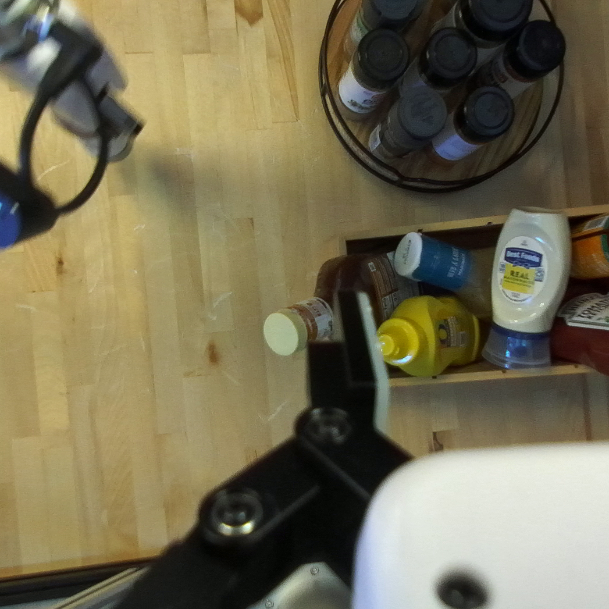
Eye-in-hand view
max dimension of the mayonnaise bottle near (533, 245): 138 millimeters
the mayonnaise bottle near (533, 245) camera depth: 508 millimeters
